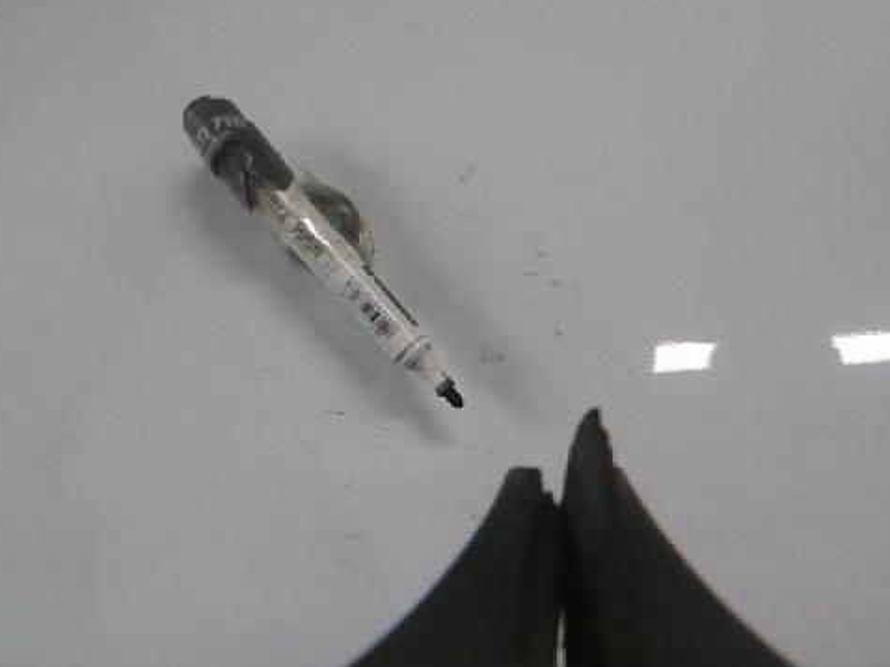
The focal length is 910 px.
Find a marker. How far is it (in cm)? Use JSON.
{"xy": [328, 254], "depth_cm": 31.0}
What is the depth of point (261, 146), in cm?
31.1
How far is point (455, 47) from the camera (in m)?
0.343
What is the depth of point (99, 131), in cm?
34.3
